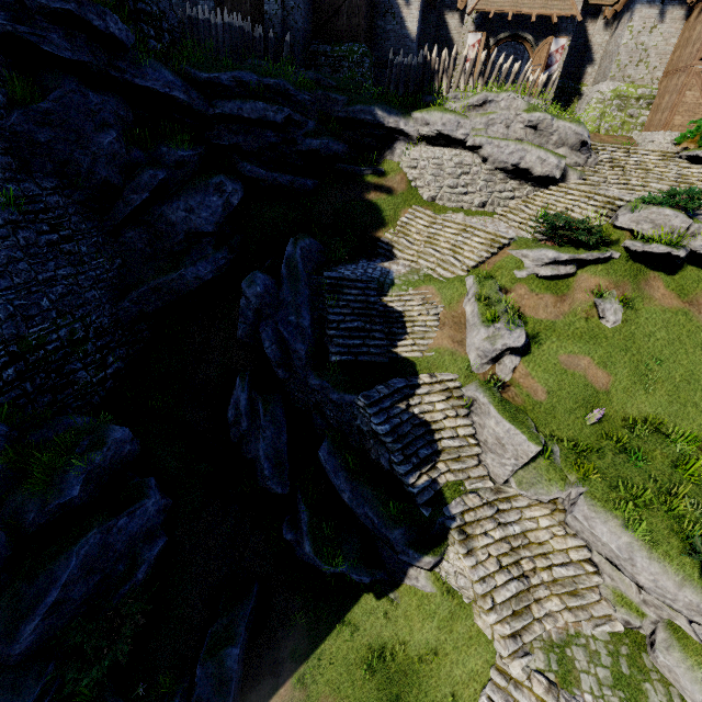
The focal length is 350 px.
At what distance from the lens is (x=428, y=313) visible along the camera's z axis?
1403cm

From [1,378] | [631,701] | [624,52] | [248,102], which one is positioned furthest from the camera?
[624,52]

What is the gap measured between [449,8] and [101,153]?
25406 millimetres

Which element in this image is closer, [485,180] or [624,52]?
[485,180]

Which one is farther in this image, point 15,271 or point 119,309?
point 119,309

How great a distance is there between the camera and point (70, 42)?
968cm

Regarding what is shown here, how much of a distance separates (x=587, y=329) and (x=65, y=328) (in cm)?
1847

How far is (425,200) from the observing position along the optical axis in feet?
61.7

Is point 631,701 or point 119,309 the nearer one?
point 631,701

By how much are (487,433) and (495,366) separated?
2.67m

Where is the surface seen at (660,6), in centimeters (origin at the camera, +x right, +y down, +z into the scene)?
(1728, -1924, 1958)

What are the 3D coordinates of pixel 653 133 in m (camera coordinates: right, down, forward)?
(17.45, -12.57, 20.27)

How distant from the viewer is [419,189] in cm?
1873

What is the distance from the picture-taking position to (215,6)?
1884 centimetres

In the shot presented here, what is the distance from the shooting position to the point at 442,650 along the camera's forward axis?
9.73m

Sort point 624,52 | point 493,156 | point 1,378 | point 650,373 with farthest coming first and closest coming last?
point 624,52 > point 493,156 > point 650,373 > point 1,378

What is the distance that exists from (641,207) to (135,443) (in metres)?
19.8

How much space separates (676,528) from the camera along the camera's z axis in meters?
9.30

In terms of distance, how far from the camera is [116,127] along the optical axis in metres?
11.6

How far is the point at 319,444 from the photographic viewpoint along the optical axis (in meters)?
13.2

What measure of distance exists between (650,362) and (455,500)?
351 inches

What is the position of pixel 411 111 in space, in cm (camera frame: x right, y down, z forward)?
(306, -1207, 1767)

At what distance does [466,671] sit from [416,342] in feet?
32.0
